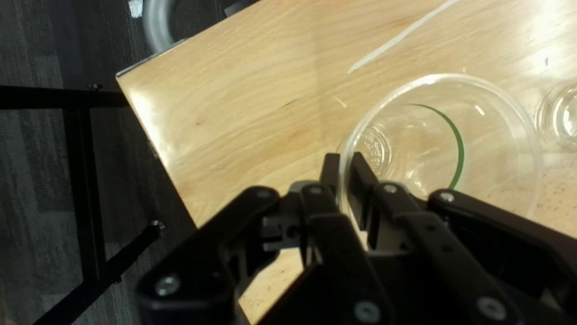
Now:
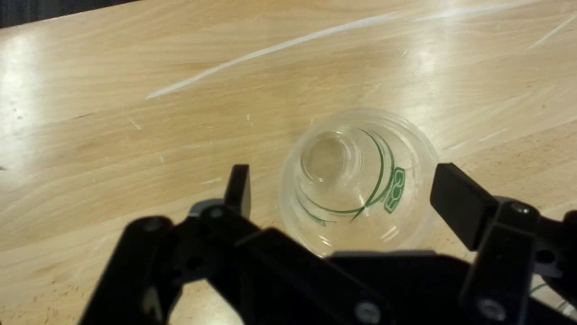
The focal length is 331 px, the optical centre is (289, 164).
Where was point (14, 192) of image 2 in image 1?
[238, 189]
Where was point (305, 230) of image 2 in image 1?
[545, 196]
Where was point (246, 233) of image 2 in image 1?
on the gripper
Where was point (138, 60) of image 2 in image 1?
[336, 31]
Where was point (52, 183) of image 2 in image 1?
[270, 176]
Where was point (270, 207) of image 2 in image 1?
[499, 173]
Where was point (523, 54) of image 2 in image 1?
out of view
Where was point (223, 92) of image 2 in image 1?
[433, 46]
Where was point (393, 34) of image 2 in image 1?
out of view
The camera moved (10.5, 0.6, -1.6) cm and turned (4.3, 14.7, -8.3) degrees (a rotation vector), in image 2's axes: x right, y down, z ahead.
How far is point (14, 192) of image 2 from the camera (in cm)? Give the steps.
In image 1: (238, 189)
Lens distortion: small
With the camera's turn undone = (238, 189) rotated by (-4.3, -14.7, 8.3) degrees = (139, 202)
Parallax in x = 139 − 14 = 125 px
Pixels from centre = 139 − 289 = -150 px
Depth = (focal length × move right − pixels from centre × move ahead) / parallax = (331 × 10.5 − (-150) × (-1.6)) / 125 = (3475.5 − 240) / 125 = 3235.5 / 125 = 25.9 cm
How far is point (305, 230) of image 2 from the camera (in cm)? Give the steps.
In image 1: (545, 196)
Lens distortion: small
With the camera's turn undone = (545, 196) rotated by (-4.3, -14.7, 8.3) degrees = (424, 242)
Parallax in x = 424 − 305 = 119 px
Pixels from centre = 424 − 289 = 135 px
Depth = (focal length × move right − pixels from centre × move ahead) / parallax = (331 × 10.5 − 135 × (-1.6)) / 119 = (3475.5 − (-216)) / 119 = 3691.5 / 119 = 31.0 cm
